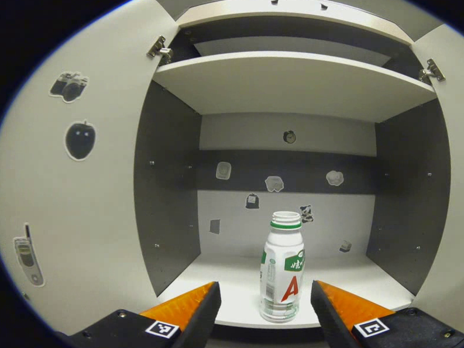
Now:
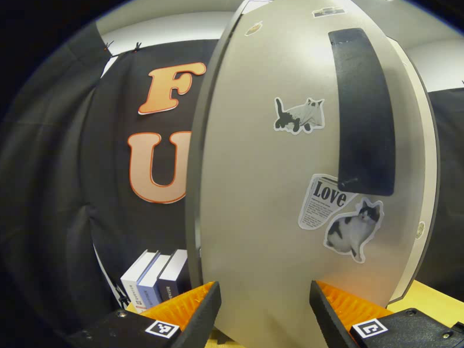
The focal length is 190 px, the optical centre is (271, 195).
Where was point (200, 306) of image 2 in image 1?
on the gripper
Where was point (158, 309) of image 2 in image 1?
on the gripper
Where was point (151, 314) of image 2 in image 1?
on the gripper
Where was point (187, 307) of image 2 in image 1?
on the gripper
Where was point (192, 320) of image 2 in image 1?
on the gripper
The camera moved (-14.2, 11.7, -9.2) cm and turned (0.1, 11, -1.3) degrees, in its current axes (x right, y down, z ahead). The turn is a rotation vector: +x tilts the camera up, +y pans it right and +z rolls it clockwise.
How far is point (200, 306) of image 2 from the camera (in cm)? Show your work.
In image 1: it moves with the camera, so can't triangulate
Depth ≈ 9.8 cm
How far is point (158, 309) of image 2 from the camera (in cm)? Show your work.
In image 1: it moves with the camera, so can't triangulate
Depth ≈ 8.1 cm
